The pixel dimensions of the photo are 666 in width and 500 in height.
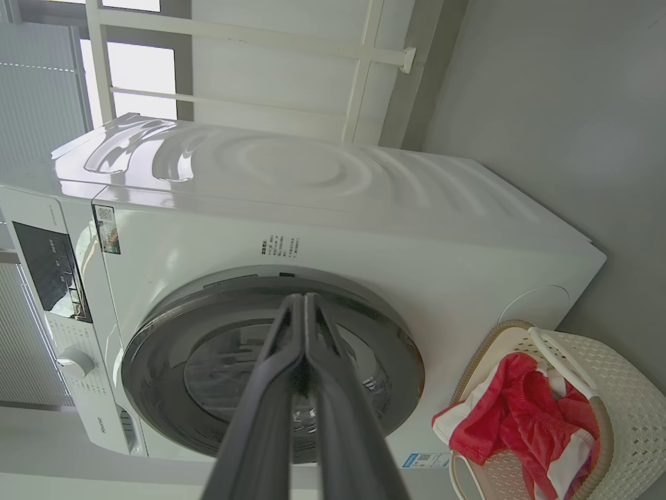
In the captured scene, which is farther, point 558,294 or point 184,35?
point 184,35

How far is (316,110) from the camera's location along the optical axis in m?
1.173

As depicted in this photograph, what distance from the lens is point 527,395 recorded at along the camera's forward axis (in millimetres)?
506

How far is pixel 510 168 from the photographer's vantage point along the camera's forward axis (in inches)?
29.32

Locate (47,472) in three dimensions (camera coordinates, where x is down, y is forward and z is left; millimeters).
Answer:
(1153, 1543, 1462)

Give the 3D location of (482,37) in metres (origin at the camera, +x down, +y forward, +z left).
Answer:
(-0.529, 0.877, -0.368)

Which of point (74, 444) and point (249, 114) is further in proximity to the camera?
point (74, 444)

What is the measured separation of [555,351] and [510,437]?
159mm

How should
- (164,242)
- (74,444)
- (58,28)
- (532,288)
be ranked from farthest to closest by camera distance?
(74,444) → (58,28) → (532,288) → (164,242)

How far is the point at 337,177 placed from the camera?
21.95 inches

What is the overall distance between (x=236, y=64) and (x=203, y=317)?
945mm

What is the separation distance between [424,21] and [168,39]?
2.609 feet

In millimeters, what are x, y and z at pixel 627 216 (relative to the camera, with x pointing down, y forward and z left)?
(-46, 500, -398)

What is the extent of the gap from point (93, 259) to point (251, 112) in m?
0.891

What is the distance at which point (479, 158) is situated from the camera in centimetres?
85.2

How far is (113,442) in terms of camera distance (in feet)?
2.031

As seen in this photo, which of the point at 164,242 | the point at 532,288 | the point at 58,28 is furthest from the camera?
the point at 58,28

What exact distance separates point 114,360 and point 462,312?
53.9 centimetres

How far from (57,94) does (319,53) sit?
95.5cm

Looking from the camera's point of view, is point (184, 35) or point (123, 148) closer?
point (123, 148)

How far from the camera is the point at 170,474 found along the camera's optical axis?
163.1 cm

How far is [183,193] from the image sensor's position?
42.0 cm

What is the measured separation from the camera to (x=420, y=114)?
1.093m
